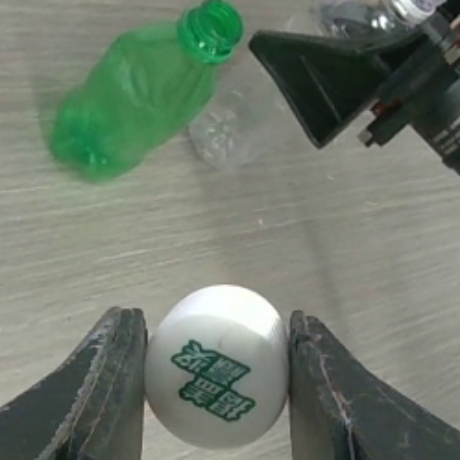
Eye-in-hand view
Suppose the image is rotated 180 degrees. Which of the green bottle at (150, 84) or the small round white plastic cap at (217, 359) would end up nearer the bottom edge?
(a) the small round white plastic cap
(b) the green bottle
b
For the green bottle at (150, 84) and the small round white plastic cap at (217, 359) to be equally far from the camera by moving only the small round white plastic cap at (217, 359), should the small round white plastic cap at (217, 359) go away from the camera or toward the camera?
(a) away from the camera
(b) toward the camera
a
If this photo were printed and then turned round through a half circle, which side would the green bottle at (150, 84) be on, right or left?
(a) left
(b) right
b
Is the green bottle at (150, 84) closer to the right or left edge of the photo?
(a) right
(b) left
b
